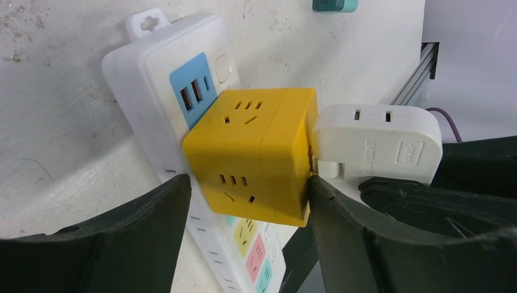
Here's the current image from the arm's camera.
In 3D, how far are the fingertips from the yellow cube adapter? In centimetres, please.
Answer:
3.3 centimetres
